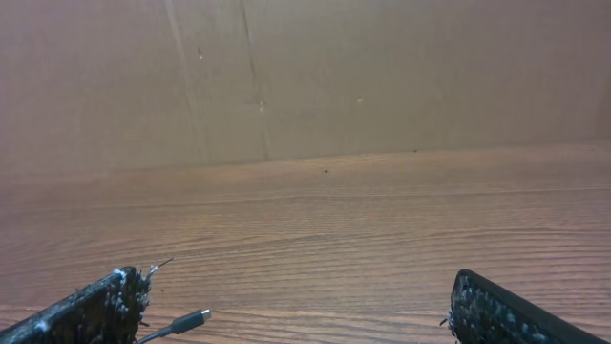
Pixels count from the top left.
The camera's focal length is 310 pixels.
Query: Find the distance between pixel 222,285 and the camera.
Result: 35.0 cm
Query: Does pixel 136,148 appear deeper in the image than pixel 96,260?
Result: yes
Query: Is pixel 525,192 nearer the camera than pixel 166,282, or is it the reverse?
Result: pixel 166,282
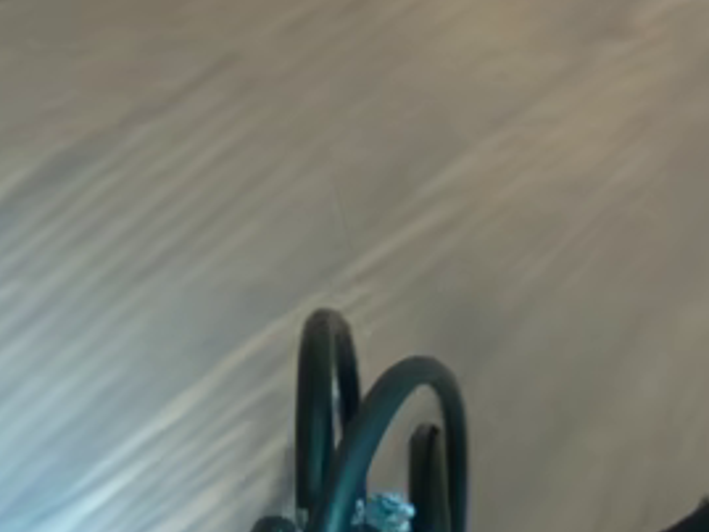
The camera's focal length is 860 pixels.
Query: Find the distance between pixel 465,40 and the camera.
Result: 50.3 cm
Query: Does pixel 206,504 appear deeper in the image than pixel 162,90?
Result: no
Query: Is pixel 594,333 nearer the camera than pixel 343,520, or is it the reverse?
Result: pixel 343,520
